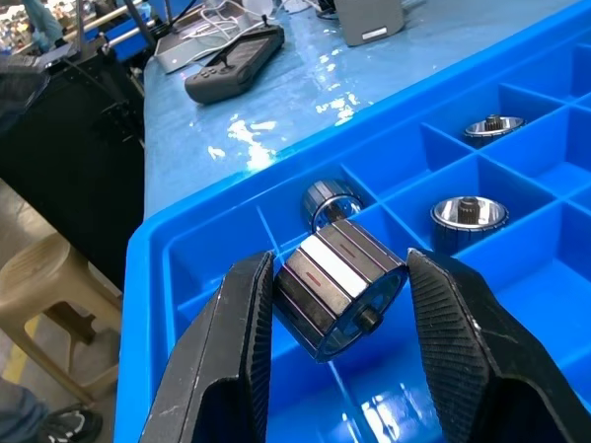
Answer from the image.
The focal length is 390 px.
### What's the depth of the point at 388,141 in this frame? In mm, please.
That's 225 mm.

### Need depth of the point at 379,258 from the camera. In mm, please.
103 mm.

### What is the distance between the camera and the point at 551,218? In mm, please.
Depth: 154 mm.

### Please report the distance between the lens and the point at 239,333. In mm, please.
Roughly 69 mm.

